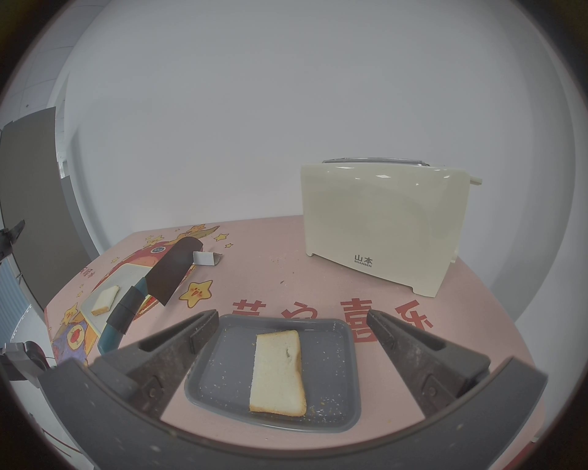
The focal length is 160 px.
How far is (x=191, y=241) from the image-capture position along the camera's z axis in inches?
10.18

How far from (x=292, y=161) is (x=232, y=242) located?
259 millimetres

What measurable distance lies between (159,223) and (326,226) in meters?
0.680

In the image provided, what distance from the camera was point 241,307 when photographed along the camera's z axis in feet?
0.650

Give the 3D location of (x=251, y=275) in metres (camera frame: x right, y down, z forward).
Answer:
(-0.069, 0.066, 0.253)

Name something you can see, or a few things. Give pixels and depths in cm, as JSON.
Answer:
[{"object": "plate", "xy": [334, 367], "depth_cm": 11.7}]

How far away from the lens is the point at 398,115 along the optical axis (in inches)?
12.27

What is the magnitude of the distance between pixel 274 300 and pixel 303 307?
0.042 m

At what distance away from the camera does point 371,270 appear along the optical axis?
8.58 inches

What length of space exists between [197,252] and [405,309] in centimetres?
33.0

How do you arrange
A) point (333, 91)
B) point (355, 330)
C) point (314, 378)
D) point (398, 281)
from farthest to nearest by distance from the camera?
point (333, 91) → point (398, 281) → point (355, 330) → point (314, 378)

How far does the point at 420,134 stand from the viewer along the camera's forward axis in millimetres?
321

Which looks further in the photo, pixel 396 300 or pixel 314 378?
pixel 396 300

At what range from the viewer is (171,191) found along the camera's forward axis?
48.0cm

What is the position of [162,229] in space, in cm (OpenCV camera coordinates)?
(-51.0, -2.0, 51.9)

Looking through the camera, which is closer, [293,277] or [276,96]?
[293,277]

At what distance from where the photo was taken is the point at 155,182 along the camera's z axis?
46.9 centimetres

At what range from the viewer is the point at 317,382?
10.6 cm
